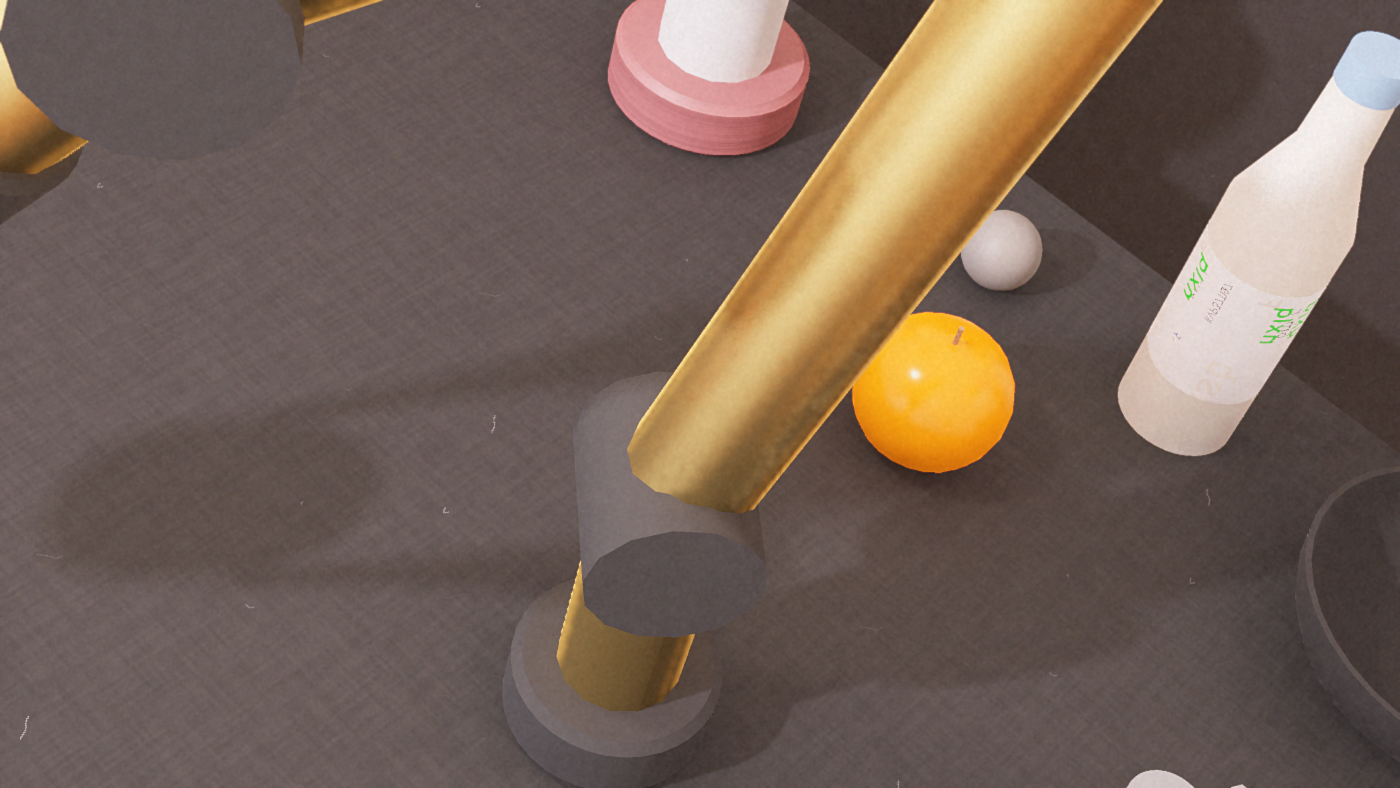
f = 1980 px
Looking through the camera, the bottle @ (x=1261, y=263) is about 87.6 cm away.
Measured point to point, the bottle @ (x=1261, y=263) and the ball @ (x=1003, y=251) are 15.0 cm apart.
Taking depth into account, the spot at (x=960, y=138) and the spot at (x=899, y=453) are 36.0 cm apart.
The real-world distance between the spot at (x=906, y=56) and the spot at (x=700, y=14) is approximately 45.3 cm.
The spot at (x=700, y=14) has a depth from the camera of 100.1 cm.
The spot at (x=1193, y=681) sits 88.2 cm from the camera.
